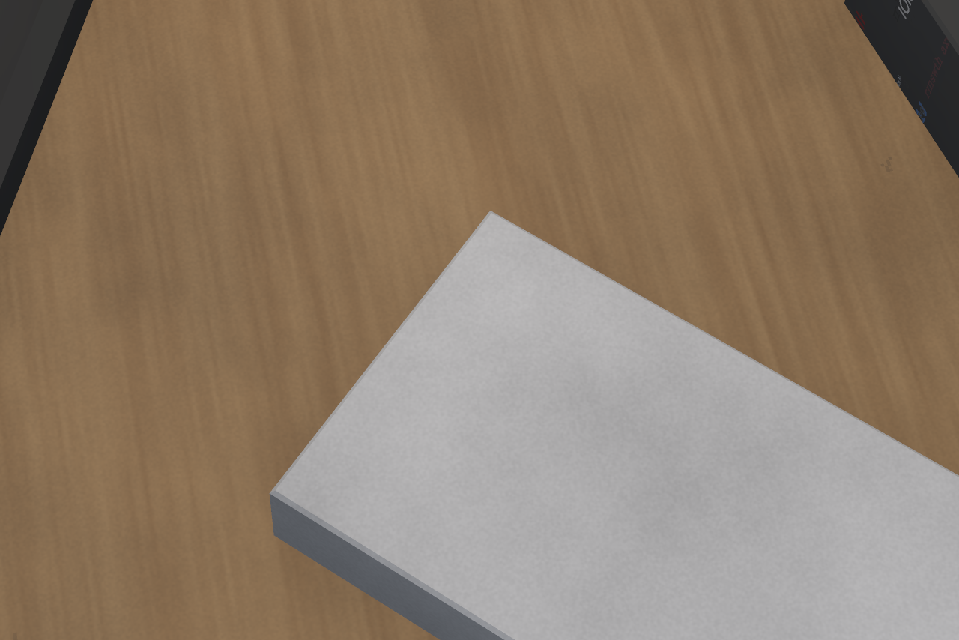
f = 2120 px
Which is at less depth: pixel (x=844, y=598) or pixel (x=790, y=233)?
Pixel (x=844, y=598).
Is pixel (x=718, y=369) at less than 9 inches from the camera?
No.
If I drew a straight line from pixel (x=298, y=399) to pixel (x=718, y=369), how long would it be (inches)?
3.3 inches.
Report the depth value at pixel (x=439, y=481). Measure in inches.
15.6 inches.
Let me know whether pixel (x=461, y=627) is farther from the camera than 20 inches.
No.
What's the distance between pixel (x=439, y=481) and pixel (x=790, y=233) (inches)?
4.1 inches.
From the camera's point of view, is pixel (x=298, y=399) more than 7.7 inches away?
Yes.
